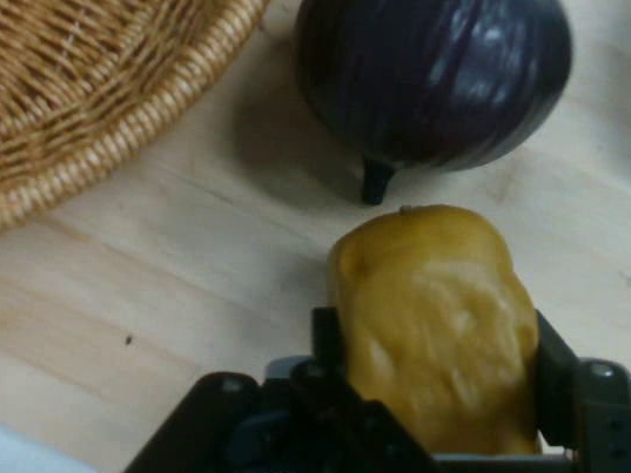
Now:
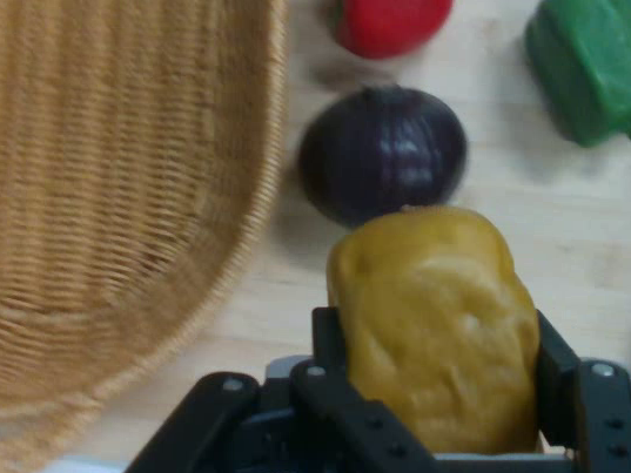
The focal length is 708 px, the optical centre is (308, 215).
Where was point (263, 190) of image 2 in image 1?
[231, 18]
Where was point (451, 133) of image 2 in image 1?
[562, 44]
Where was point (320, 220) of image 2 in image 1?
[299, 123]
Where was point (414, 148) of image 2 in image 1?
[501, 43]
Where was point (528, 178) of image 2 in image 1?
[613, 167]
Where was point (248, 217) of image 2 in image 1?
[192, 54]
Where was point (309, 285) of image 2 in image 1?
[251, 212]
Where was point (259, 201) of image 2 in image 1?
[218, 33]
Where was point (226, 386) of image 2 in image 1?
on the gripper
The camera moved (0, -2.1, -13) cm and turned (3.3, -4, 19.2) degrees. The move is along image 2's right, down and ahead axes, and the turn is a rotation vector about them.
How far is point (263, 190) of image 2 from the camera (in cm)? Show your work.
In image 1: (231, 18)
Lens distortion: small
With the camera's turn undone = (231, 18) rotated by (-3.3, 4, -19.2) degrees = (228, 89)
Disparity in y = 89 - 190 = -101 px
Pixels from centre = 89 - 215 = -126 px
Depth = (focal length * move down - pixels from centre * move ahead) / disparity = (708 * (-2.1) - (-126) * (-13)) / (-101) = (-1486.8 - 1638) / (-101) = -3124.8 / (-101) = 30.9 cm
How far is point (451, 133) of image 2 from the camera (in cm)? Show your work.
In image 1: (562, 44)
Lens distortion: small
With the camera's turn undone = (562, 44) rotated by (-3.3, 4, -19.2) degrees = (549, 0)
Disparity in y = 0 - 133 = -133 px
Pixels from centre = 0 - 215 = -215 px
Depth = (focal length * move down - pixels from centre * move ahead) / disparity = (708 * (-2.1) - (-215) * (-13)) / (-133) = (-1486.8 - 2795) / (-133) = -4281.8 / (-133) = 32.2 cm
